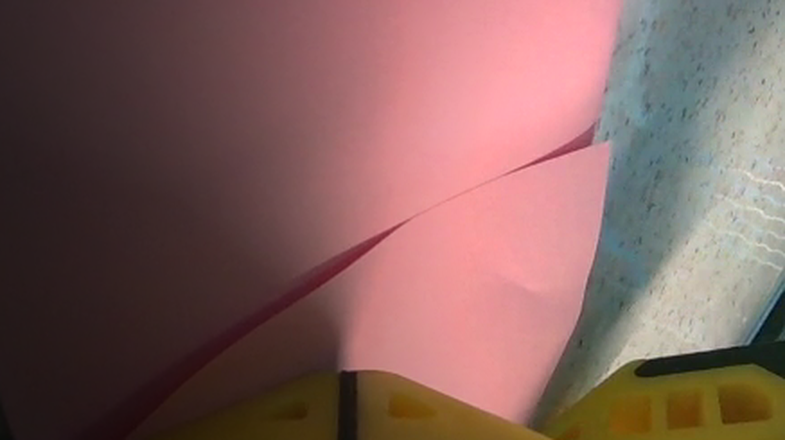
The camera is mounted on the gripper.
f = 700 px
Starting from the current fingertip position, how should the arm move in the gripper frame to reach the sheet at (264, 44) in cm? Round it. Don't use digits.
one centimetre left / five centimetres up / zero centimetres back
